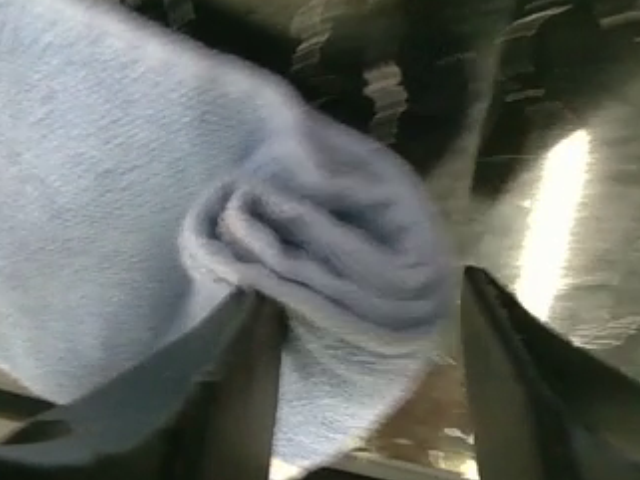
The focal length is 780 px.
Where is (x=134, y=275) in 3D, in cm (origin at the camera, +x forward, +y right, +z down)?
(16.5, -3.8, 0.7)

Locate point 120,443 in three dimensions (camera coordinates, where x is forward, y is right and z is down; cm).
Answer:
(7.1, -1.7, 1.8)

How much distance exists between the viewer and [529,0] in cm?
11.3

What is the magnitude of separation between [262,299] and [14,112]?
60 millimetres

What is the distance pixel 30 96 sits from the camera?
0.468 feet

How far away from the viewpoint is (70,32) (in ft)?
0.436

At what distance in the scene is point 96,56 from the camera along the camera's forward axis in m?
0.134

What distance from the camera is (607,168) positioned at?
133mm

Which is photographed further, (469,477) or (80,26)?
(469,477)

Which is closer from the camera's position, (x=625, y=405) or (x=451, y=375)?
(x=625, y=405)

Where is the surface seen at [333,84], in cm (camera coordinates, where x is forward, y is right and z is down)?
(13.7, 0.3, -2.8)

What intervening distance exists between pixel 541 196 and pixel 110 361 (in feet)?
0.341

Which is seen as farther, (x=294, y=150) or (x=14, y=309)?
(x=14, y=309)

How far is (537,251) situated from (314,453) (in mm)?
60

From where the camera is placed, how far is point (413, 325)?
13.6cm

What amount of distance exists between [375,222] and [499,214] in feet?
0.103

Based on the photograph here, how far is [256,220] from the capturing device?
5.17 inches

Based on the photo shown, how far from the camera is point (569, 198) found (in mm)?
141

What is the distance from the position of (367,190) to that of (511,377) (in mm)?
47

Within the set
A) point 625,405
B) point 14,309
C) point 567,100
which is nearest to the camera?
point 625,405

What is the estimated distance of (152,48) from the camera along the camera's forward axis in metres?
0.132

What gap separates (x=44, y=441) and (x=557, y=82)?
0.299 ft

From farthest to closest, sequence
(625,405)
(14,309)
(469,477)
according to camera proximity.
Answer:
1. (469,477)
2. (14,309)
3. (625,405)
